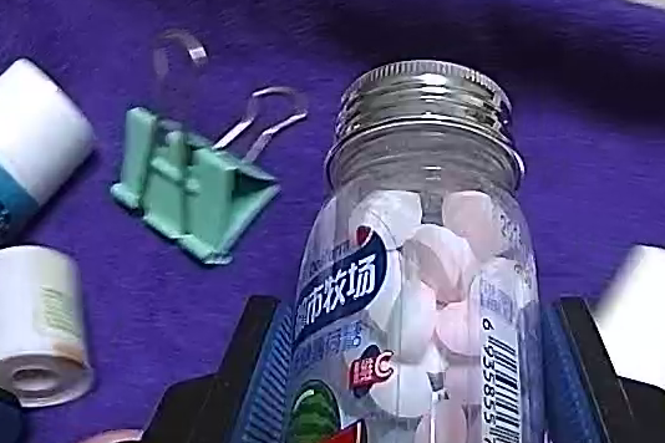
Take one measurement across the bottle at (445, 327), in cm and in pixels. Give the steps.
Real size ≈ 3.3 cm
Opposite edges: (293, 333), (537, 324)
Apparent size = √((537 − 293)² + (333 − 324)²) = 244 px
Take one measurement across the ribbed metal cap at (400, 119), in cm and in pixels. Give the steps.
Real size ≈ 2.7 cm
Opposite edges: (339, 116), (509, 125)
Apparent size = √((509 − 339)² + (125 − 116)²) = 170 px
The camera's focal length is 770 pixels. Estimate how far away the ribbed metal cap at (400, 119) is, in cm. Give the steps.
Distance = focal length × real size ÷ apparent size = 770 × 2.7 ÷ 170 = 12.2 cm
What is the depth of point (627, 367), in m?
0.130
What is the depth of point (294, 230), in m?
0.188
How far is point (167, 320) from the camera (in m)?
0.178
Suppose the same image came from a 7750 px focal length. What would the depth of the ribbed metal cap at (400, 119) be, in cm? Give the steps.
Distance = focal length × real size ÷ apparent size = 7750 × 2.7 ÷ 170 = 123.1 cm
